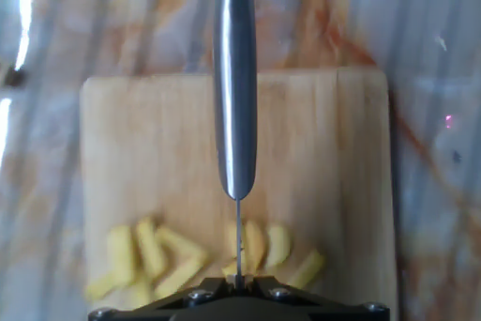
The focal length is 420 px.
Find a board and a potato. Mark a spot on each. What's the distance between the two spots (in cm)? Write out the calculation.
Board: at (321, 191), depth ≈ 32.6 cm
Potato: at (154, 257), depth ≈ 31.6 cm
Gap in the image plane ≈ 13.5 cm
Depth gap = 32.6 - 31.6 = 1.0 cm
Straight-line distance = √(gap in the image plane² + depth gap²) = √(13.5² + 1.0²) = 13.5 cm
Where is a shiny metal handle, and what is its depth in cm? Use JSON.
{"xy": [235, 64], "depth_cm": 14.4}
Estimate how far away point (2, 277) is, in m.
0.334
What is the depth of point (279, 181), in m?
0.325
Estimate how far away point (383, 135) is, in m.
0.328
